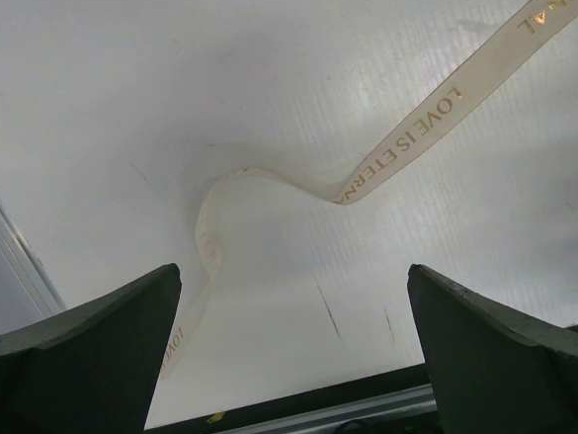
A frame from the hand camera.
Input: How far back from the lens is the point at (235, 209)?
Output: The point at (235, 209) sits 0.279m from the camera.
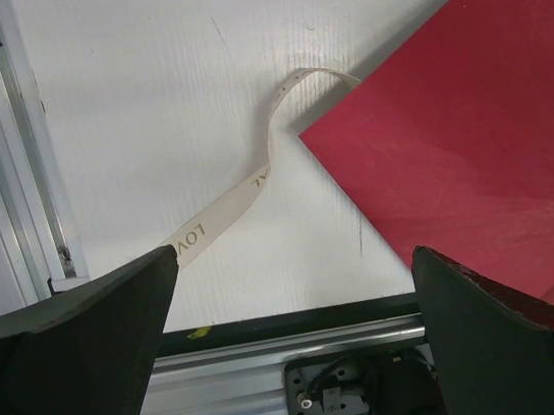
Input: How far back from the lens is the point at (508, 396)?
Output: The point at (508, 396) sits 0.079m from the camera.
